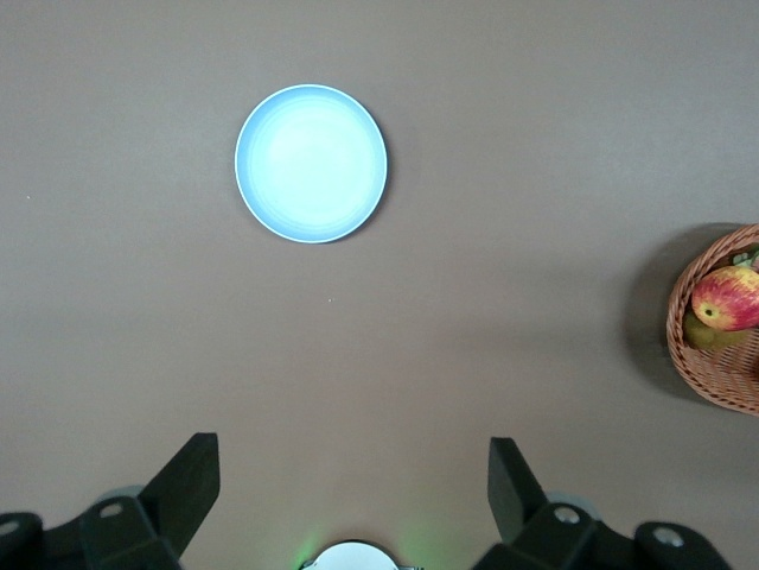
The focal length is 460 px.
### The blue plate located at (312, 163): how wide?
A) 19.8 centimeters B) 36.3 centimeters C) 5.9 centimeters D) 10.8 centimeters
A)

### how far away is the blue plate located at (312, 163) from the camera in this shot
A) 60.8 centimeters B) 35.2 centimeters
A)

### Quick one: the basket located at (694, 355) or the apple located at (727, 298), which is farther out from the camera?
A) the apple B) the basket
B)

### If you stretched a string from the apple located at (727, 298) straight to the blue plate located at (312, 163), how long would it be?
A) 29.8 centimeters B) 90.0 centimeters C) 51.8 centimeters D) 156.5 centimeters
C)

